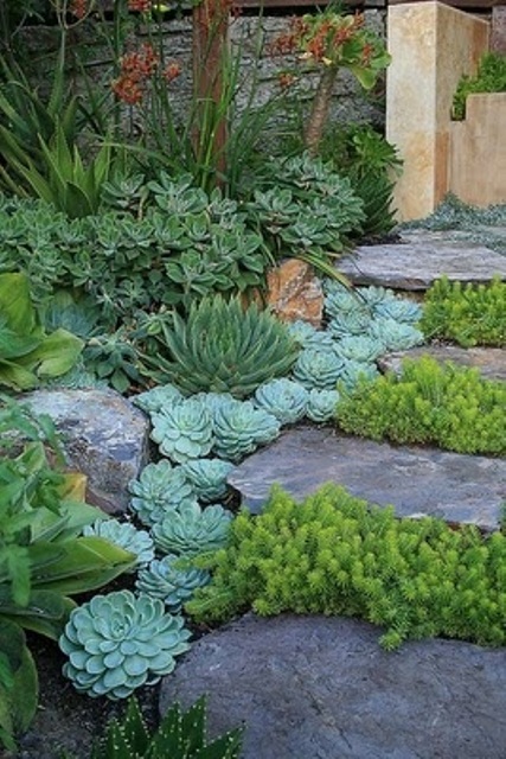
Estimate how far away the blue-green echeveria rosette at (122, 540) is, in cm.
217.8
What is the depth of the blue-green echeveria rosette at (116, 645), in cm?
188.1
